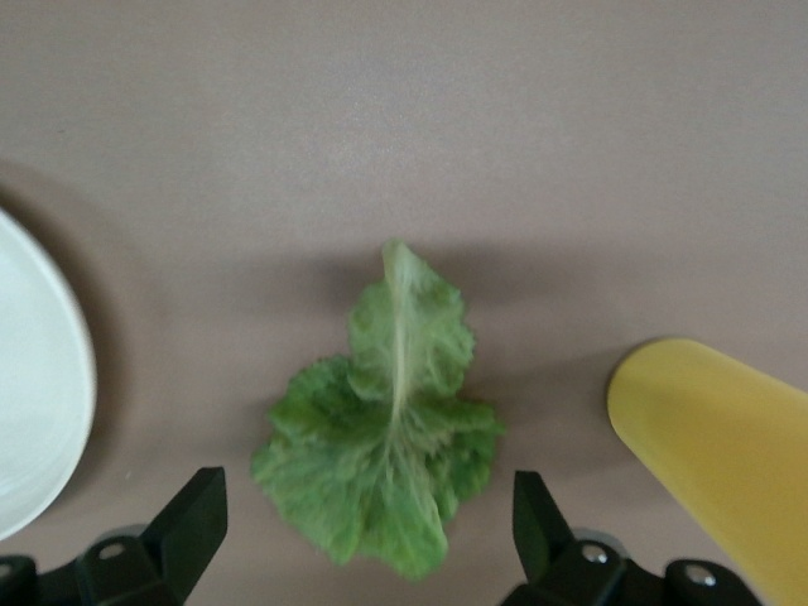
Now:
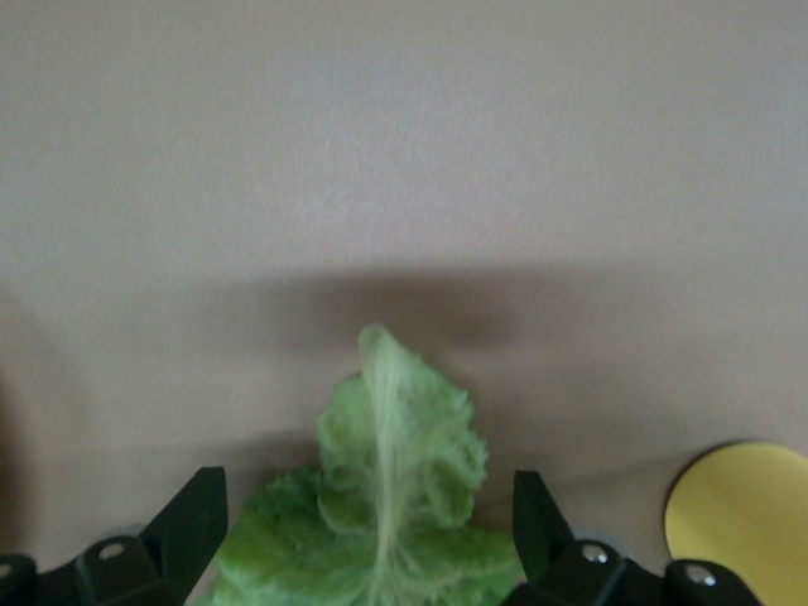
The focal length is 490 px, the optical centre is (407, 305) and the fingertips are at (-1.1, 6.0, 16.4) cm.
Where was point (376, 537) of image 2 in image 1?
[391, 400]
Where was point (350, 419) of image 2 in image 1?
[372, 313]
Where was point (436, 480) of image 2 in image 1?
[436, 358]
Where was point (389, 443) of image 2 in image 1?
[403, 326]
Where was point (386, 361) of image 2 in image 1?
[403, 264]
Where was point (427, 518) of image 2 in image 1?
[429, 387]
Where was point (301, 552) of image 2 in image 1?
[333, 416]
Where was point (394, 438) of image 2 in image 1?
[406, 322]
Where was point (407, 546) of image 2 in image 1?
[414, 408]
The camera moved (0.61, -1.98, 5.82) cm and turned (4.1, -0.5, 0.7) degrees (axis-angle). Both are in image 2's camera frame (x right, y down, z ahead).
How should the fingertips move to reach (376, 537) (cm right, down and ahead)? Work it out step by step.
In image 1: (391, 400)
Lens distortion: small
Without the rotation = (391, 400) rotated by (-4.1, 0.5, -0.7) degrees = (396, 437)
Parallax in y = 437 - 537 = -100 px
Pixels from centre = 437 - 305 = 132 px
Depth = (focal length * move down - pixels from centre * move ahead) / parallax = (490 * (-1.98) - 132 * 5.82) / (-100) = (-970.2 - 768.24) / (-100) = -1738.44 / (-100) = 17.4 cm
Right of the camera = (x - centre x) * depth / focal length = (376 - 407) * 17.4 / 490 = -1.1 cm
Down from the camera = (y - centre y) * depth / focal length = (537 - 305) * 17.4 / 490 = 8.2 cm
From the fingertips = (right, down, depth) - fingertips = (-1.1, 8.2, 17.4) - (-1.1, 6.0, 16.4) = (0.0, 2.2, 1.0) cm
Would closing now pinch that exact spot? no
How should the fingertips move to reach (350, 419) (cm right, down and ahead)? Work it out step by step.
In image 1: (372, 313)
Lens distortion: small
Without the rotation = (372, 313) rotated by (-4.1, 0.5, -0.7) degrees = (376, 349)
Parallax in y = 349 - 419 = -70 px
Pixels from centre = 349 - 305 = 44 px
Depth = (focal length * move down - pixels from centre * move ahead) / parallax = (490 * (-1.98) - 44 * 5.82) / (-70) = (-970.2 - 256.08) / (-70) = -1226.28 / (-70) = 17.5 cm
Right of the camera = (x - centre x) * depth / focal length = (350 - 407) * 17.5 / 490 = -2.0 cm
Down from the camera = (y - centre y) * depth / focal length = (419 - 305) * 17.5 / 490 = 4.1 cm
From the fingertips = (right, down, depth) - fingertips = (-2.0, 4.1, 17.5) - (-1.1, 6.0, 16.4) = (-0.9, -1.9, 1.1) cm
Would closing now pinch that exact spot? maybe
